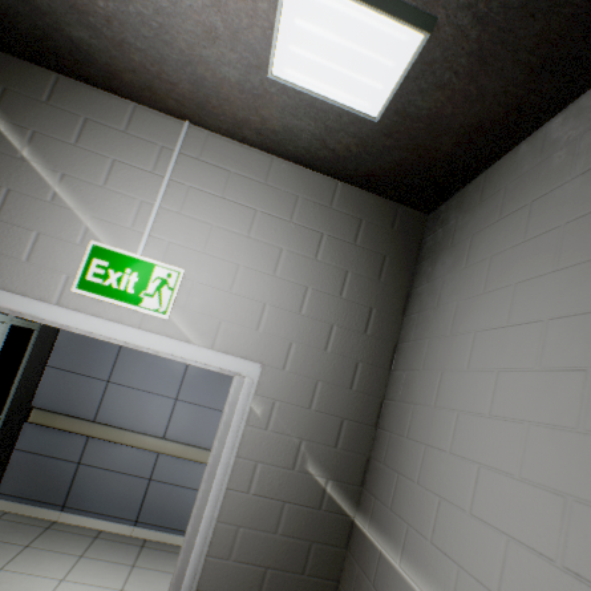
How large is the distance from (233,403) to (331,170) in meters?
1.44

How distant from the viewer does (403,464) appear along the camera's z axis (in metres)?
1.91

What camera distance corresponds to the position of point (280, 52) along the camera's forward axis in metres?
1.71

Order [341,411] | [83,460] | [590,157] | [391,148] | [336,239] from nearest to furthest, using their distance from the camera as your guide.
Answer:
[590,157] < [391,148] < [341,411] < [336,239] < [83,460]

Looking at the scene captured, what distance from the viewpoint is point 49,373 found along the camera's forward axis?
5.13 metres

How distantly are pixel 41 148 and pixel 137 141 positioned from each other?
465 millimetres

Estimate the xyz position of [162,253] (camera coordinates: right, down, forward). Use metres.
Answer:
(-0.70, -0.22, 2.35)

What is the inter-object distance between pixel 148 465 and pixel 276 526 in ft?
11.4

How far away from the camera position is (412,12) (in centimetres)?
141

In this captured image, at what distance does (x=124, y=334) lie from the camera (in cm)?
221

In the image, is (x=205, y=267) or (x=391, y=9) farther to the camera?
(x=205, y=267)

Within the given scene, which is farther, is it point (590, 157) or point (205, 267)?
point (205, 267)

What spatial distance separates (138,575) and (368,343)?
351 cm

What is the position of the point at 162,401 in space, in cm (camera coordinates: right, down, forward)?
(-161, 132, 526)

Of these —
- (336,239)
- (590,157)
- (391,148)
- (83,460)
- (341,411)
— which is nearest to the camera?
(590,157)

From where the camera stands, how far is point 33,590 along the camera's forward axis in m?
3.44

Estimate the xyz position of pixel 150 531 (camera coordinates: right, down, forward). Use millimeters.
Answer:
(-1693, 2798, 4950)

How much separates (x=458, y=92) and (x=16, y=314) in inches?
89.4

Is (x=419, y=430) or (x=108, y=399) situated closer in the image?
(x=419, y=430)

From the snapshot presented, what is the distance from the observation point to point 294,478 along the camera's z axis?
2.23 m

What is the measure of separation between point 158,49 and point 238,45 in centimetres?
42

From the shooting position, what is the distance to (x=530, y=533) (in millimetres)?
1071

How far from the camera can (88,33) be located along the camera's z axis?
2050 mm
